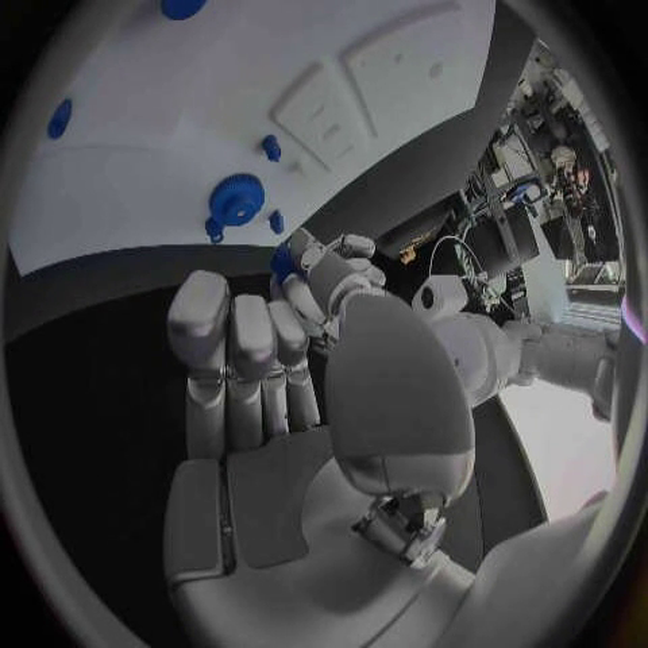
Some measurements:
Out of the spot at pixel column 250, row 234 and the spot at pixel column 443, row 182, closest to the camera is the spot at pixel column 250, row 234.
The depth at the spot at pixel column 413, row 165 is 0.258 m.
From the spot at pixel column 316, row 223 to the spot at pixel column 385, row 209 it is 0.206 m.
The range from the camera to the spot at pixel column 181, row 269 is 0.229 m.
From the lens, the spot at pixel column 316, row 223 is about 0.339 m away.
The Euclidean distance from the spot at pixel column 250, row 234 to the spot at pixel column 443, row 182 measures 0.490 m.
The segment joining the spot at pixel column 413, row 165 and the spot at pixel column 181, row 269 has a length of 0.421 m.
From the lens, the spot at pixel column 338, row 181 is about 0.229 m away.
